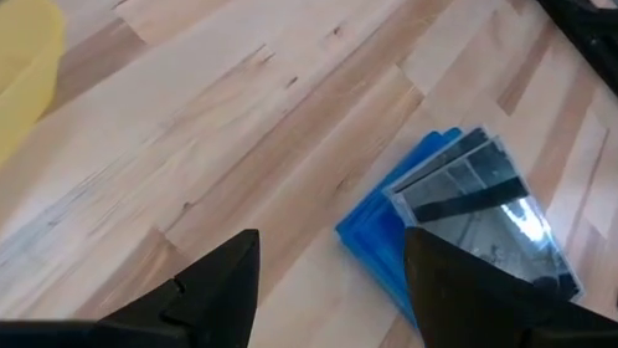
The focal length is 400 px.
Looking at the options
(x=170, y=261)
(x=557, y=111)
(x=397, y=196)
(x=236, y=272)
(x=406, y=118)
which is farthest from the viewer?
(x=557, y=111)

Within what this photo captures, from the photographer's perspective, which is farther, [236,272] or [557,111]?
[557,111]

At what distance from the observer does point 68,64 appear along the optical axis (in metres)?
0.250

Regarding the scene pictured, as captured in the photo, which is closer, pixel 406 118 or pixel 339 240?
pixel 339 240

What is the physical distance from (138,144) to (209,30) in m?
0.108

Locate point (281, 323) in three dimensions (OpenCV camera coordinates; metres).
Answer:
(-0.018, 0.098, 0.262)

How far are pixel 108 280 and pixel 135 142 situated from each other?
0.086m

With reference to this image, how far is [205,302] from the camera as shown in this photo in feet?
0.211

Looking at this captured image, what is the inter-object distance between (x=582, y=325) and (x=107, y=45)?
29.1cm

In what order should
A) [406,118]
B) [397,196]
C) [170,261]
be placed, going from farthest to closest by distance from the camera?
[406,118] > [397,196] > [170,261]

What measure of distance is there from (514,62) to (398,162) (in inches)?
9.56

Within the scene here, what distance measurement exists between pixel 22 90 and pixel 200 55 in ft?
0.433

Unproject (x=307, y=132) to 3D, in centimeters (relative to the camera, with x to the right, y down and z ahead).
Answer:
(-0.2, -3.2, 31.7)

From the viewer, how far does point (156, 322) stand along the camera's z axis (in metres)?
0.058

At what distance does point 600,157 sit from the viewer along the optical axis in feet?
1.647

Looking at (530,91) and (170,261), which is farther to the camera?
(530,91)

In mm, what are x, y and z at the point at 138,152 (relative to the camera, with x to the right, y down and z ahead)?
(-109, -14, 253)

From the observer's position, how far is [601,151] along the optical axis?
0.508m

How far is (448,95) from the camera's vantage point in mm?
407

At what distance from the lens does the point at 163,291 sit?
6.9 centimetres

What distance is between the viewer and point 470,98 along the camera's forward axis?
0.422 m

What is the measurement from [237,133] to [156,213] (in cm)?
8.0

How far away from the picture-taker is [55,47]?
0.635ft
